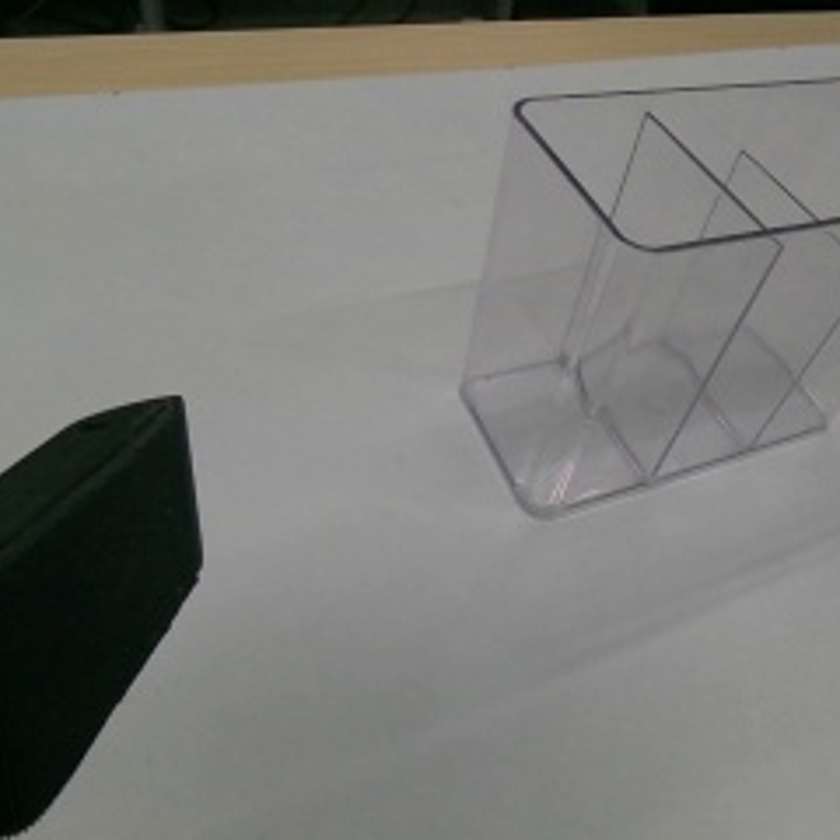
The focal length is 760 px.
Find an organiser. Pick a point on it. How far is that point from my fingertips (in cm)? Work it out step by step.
Where the fingertips would meet: at (568, 433), depth ≈ 11.2 cm
Organiser: at (712, 288), depth ≈ 17.2 cm
Ahead = object depth - fingertip depth = 17.2 - 11.2 = 6.0 cm
Right of the fingertips ≈ 3.8 cm
Down from the fingertips ≈ -3.2 cm
Straight-line distance = sqrt(ahead^2 + right^2 + down^2) = sqrt(6.0^2 + 3.8^2 + (-3.2)^2) = 7.8 cm
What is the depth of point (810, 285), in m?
0.191
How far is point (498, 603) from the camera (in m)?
0.210
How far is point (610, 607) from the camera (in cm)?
21.5
